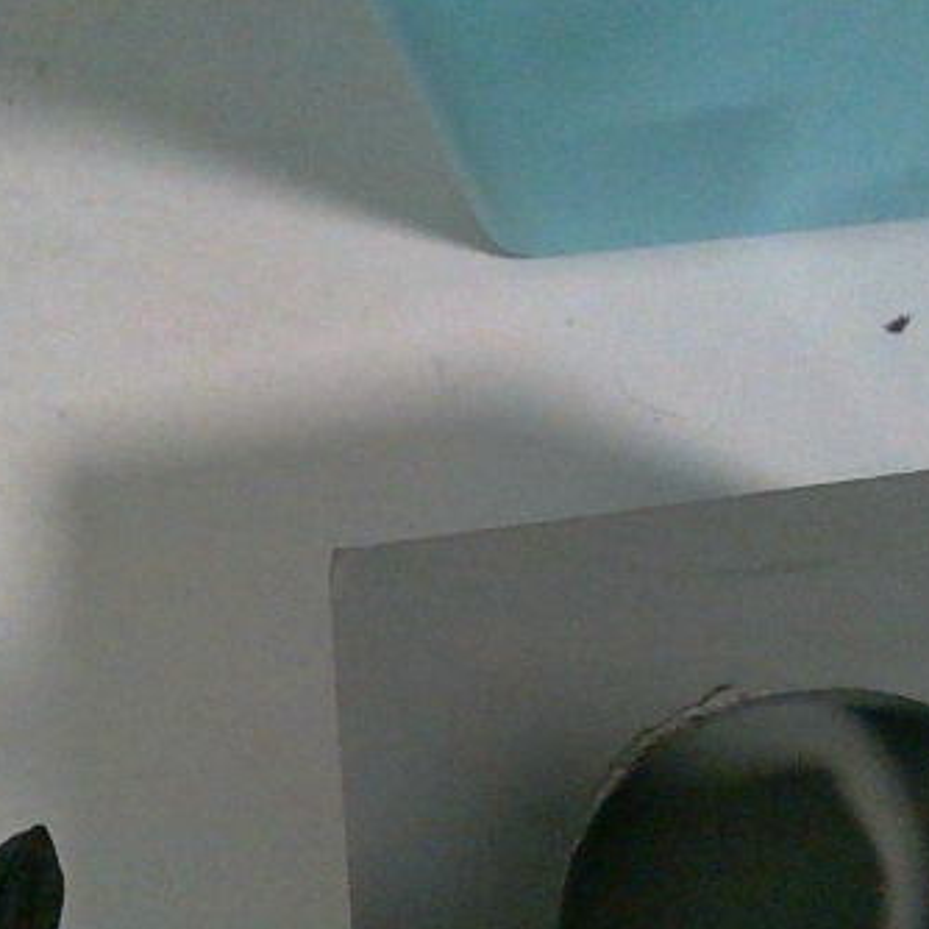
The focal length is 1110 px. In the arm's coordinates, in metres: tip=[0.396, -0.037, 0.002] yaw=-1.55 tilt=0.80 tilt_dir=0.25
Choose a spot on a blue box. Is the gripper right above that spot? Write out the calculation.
Blue box: at (629, 87)
Where the gripper would land: (489, 847)
Error right in the picture ≈ 0.017 m
Error up in the picture ≈ 0.097 m
Picture right, in the arm's axes = (cos(yaw), sin(yaw)) = (cos(-1.55), sin(-1.55)) = (0.021, -1.000)
Picture up, in the arm's axes = (-sin(yaw), cos(yaw)) = (1.000, 0.021)
Move = error right × picture right + error up × picture up = 0.017 × (0.021, -1.000) + 0.097 × (1.000, 0.021) = (0.097, -0.015) m
New position = tip + move = (0.396, -0.037) + (0.097, -0.015) = (0.493, -0.052) m
Distance to move = √(0.097² + (-0.015)²) = 0.098 m
Lined up (within 0.02 m)? 0.098 ≥ 0.02, so no
